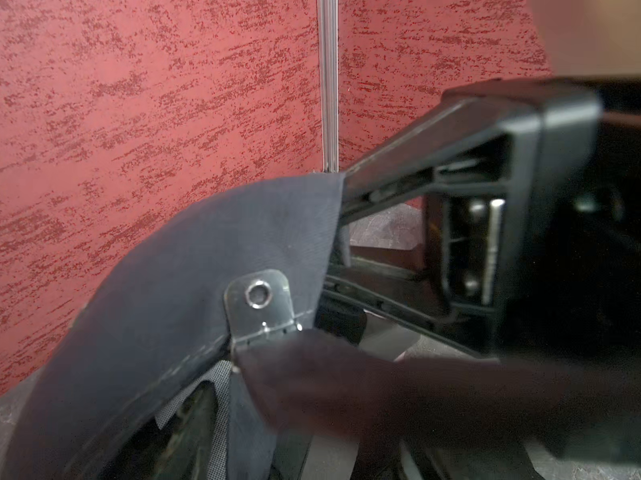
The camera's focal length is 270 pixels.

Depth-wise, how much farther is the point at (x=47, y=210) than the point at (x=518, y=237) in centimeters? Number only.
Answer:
28
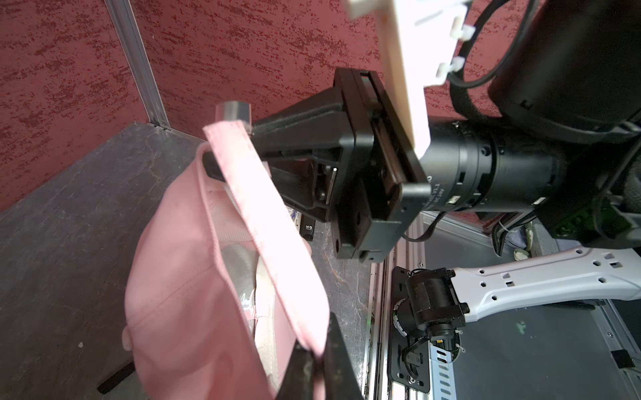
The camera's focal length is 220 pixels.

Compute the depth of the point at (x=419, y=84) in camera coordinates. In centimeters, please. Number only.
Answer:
9
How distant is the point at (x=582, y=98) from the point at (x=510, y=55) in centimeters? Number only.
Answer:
4
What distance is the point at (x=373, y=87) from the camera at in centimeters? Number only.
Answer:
14
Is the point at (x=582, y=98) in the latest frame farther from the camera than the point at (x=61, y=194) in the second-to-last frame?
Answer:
Nope.
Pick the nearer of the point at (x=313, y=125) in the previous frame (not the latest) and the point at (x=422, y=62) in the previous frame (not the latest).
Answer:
point at (x=422, y=62) in the previous frame (not the latest)
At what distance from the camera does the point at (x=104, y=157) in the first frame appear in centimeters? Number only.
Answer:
38
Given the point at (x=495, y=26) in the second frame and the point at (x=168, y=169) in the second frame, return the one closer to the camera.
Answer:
point at (x=495, y=26) in the second frame
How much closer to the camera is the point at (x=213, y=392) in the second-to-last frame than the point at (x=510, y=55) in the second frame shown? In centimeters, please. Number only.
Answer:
3
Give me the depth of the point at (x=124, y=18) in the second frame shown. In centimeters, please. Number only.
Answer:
49
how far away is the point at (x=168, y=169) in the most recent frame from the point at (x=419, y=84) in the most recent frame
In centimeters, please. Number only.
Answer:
62
